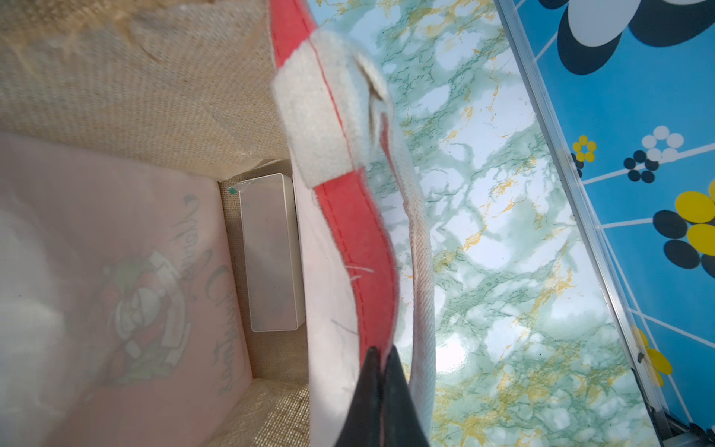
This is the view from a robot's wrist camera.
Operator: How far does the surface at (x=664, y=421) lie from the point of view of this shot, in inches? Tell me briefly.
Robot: From the lens, the surface at (x=664, y=421) is about 11.4in away.
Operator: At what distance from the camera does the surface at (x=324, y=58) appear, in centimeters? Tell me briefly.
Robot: The surface at (x=324, y=58) appears at a camera distance of 7.3cm.
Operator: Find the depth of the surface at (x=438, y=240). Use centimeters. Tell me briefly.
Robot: The surface at (x=438, y=240) is at a depth of 29.3cm.
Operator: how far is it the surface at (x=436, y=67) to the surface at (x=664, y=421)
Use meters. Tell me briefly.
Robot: From the surface at (x=436, y=67) to the surface at (x=664, y=421) it is 0.474m.
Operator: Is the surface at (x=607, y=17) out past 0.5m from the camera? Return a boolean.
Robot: False
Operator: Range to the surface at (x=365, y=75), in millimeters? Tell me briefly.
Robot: The estimated depth of the surface at (x=365, y=75) from the camera is 79mm.
